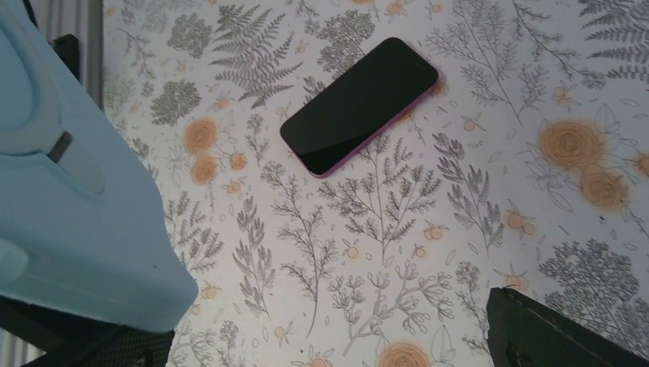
The point at (x=78, y=161) appears at a camera distance of 9.5 cm.
Going straight from the point at (x=192, y=261) to the point at (x=564, y=197) covers 32.1 cm.
The distance from the point at (x=439, y=271) to the point at (x=78, y=161) is 24.8 cm.
Relative to the camera, the point at (x=564, y=197) sits at a depth of 26.6 cm.
From where the picture was taken, the point at (x=439, y=271) is about 27.2 cm away.
The estimated distance from the point at (x=602, y=58) to the point at (x=634, y=232) is 14.8 cm.
The depth of the point at (x=602, y=58) is 29.1 cm.
